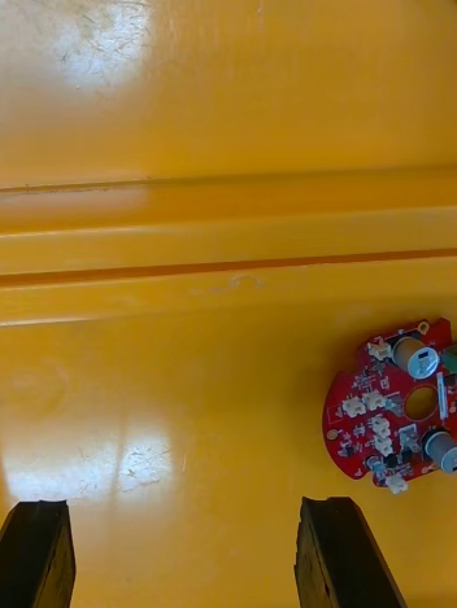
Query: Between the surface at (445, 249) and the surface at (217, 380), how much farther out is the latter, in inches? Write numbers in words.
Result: Three inches.
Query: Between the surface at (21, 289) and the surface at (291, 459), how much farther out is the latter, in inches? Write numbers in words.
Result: Four inches.
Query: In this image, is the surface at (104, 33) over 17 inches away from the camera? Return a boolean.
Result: False
